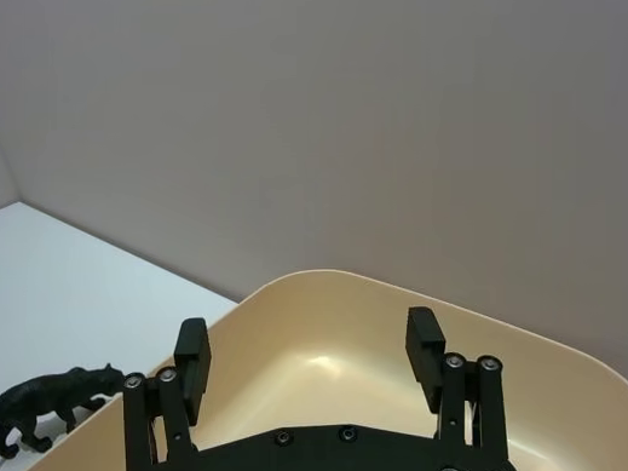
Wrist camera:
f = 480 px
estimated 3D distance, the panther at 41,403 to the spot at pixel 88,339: 127 mm
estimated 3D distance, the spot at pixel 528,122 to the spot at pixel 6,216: 674 mm
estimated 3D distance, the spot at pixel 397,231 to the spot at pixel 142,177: 269 mm
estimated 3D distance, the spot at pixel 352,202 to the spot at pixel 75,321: 319 mm
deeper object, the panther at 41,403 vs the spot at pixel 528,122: The panther at 41,403
